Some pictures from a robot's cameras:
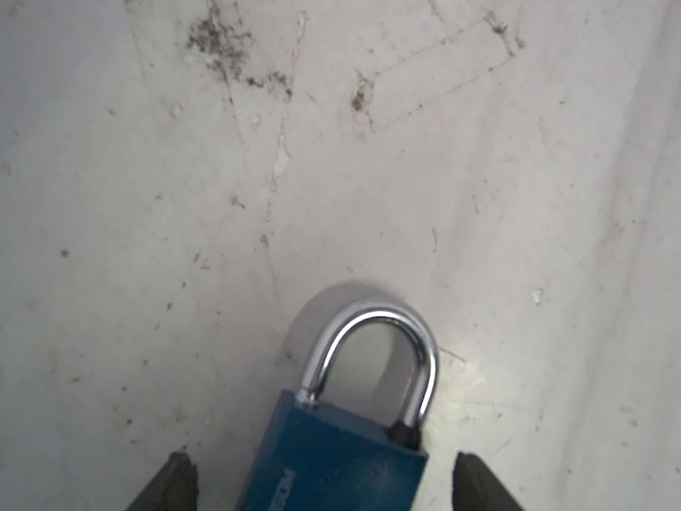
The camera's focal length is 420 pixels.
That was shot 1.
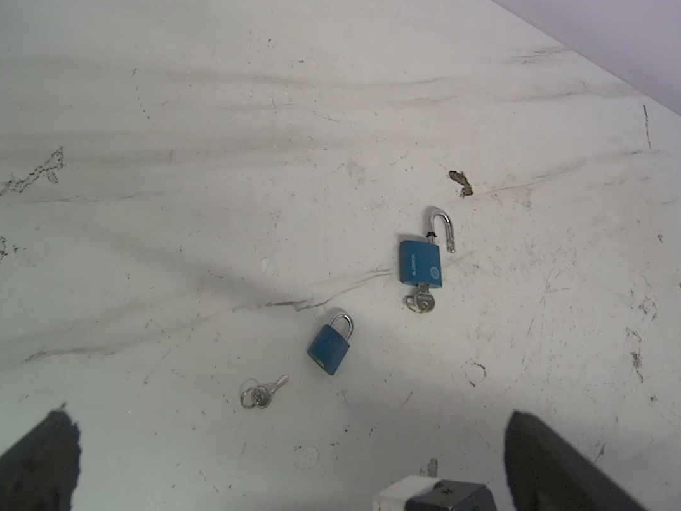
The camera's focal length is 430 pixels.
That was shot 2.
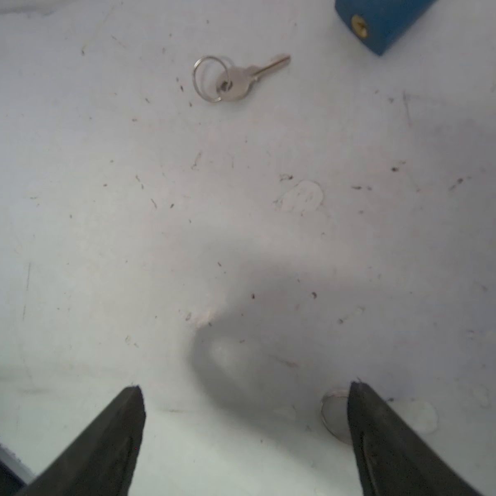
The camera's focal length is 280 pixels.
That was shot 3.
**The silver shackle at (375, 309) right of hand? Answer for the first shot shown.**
Yes

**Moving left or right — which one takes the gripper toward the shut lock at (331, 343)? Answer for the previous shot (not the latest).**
Right

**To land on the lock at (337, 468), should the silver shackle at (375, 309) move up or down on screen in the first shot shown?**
Down

